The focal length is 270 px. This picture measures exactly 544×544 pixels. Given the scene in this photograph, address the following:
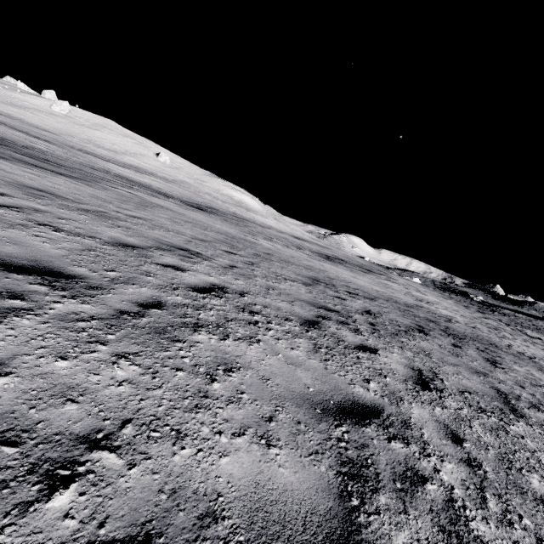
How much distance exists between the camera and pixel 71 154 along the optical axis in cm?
2791

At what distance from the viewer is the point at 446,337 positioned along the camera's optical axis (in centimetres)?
984

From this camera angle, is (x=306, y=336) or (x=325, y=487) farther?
(x=306, y=336)

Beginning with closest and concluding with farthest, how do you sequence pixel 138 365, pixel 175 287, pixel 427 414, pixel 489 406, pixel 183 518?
pixel 183 518
pixel 138 365
pixel 427 414
pixel 175 287
pixel 489 406

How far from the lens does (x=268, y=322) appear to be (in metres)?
4.57

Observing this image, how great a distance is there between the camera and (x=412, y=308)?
46.9 ft

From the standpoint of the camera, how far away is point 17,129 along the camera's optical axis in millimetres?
29781

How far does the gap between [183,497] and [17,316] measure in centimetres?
214

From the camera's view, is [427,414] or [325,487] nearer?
[325,487]

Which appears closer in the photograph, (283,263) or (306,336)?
(306,336)

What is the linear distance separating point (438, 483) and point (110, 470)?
105 inches

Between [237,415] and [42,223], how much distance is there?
5160 mm

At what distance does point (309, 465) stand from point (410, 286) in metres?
42.0

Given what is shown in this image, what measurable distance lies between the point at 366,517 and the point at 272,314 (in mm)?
3358

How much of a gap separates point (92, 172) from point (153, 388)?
20.9 meters

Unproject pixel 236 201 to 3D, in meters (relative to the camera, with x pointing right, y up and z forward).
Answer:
(-9.60, 19.33, 74.06)

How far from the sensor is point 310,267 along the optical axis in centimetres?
1459

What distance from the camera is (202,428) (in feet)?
6.61

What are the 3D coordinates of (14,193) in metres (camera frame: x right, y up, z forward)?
(-5.85, 1.79, 6.19)

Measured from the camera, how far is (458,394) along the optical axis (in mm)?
4766

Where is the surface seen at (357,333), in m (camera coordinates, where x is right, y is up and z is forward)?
(1.88, -1.36, 5.98)

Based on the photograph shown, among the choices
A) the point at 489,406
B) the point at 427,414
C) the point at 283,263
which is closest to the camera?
the point at 427,414

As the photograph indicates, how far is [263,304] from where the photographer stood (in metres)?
5.41
